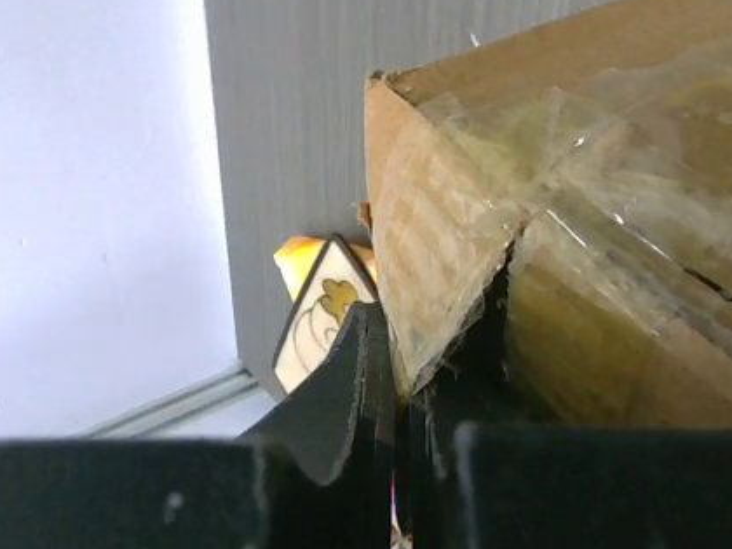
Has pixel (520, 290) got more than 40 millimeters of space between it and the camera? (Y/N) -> Y
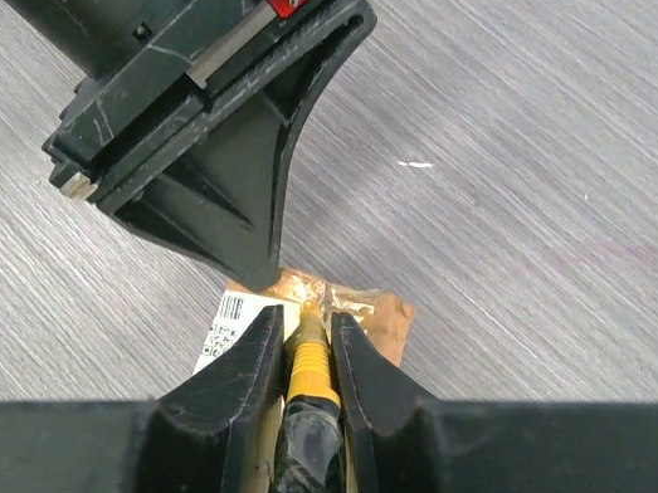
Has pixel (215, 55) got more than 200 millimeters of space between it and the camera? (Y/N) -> N
